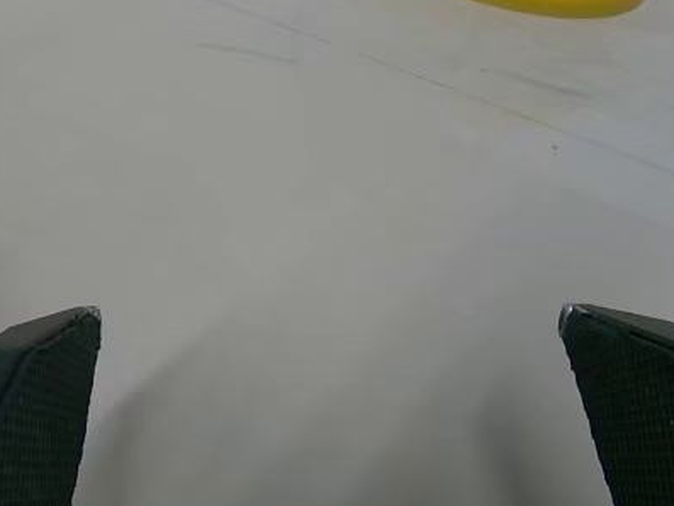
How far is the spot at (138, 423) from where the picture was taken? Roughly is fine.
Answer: 12 cm.
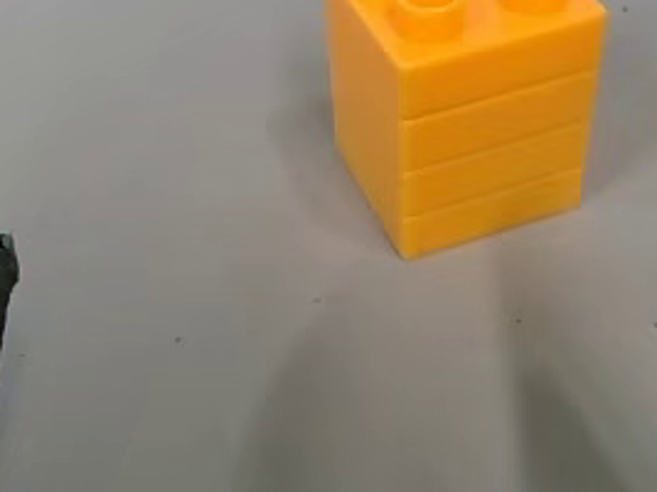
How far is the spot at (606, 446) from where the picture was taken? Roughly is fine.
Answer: 13 cm.
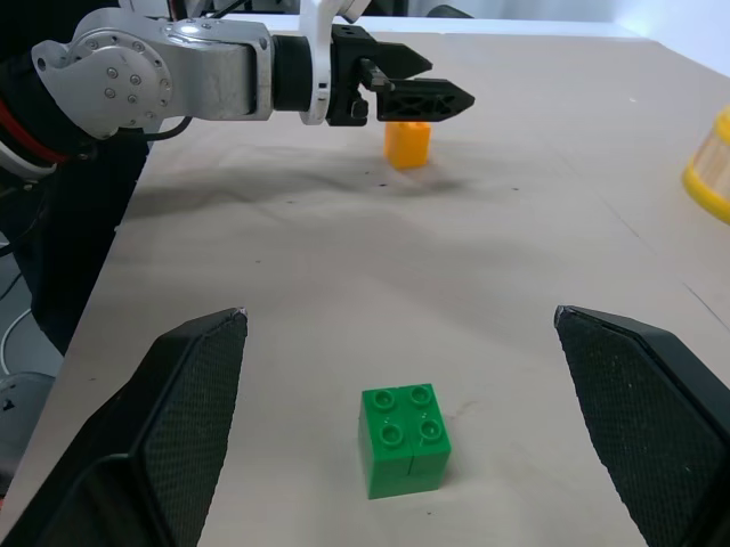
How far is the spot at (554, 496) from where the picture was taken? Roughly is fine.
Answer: 19 cm.
